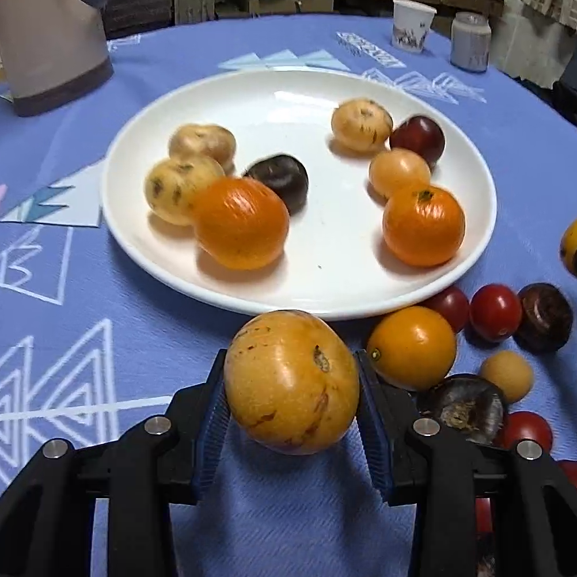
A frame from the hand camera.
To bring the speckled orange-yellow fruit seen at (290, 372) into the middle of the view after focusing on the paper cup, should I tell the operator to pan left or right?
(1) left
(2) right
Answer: (1)
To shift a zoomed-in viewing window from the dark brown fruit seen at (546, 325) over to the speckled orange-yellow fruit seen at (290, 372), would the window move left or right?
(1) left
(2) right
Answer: (1)
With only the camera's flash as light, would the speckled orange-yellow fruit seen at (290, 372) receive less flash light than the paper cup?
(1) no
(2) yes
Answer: (1)
